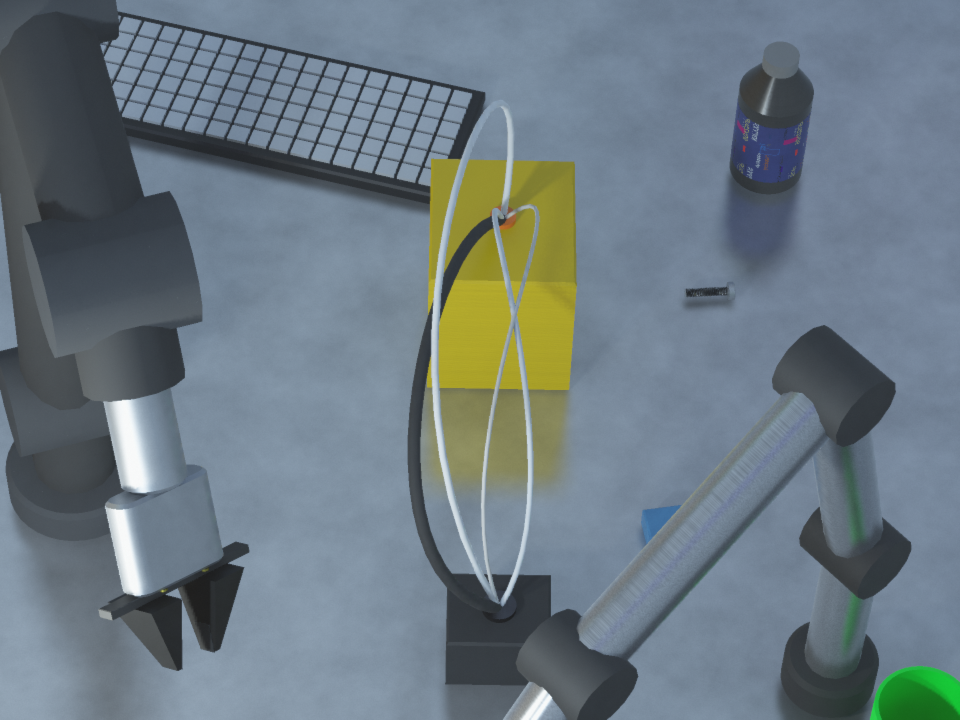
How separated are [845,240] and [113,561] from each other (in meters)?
0.682

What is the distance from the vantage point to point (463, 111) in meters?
2.653

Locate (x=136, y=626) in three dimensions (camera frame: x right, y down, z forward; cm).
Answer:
(-21.3, 16.5, 190.0)

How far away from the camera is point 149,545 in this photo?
187.5 centimetres

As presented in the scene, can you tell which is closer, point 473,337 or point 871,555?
point 871,555

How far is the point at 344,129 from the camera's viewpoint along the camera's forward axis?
2.641 m

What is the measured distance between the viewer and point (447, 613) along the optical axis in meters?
2.285

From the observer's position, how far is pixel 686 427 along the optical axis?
2.468 metres

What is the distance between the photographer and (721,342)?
8.276 feet

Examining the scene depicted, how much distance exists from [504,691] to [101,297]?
0.626 m

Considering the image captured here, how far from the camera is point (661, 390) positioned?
8.170 ft

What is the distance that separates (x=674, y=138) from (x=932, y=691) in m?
0.632

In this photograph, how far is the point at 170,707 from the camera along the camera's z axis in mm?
2294

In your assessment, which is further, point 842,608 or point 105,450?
point 105,450

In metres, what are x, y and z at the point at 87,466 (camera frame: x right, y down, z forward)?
(-0.300, 0.082, 2.349)

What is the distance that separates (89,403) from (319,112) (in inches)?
18.30

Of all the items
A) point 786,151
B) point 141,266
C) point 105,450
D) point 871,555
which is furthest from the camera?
point 786,151

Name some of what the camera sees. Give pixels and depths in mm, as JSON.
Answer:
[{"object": "bottle", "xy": [772, 122], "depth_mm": 2554}]
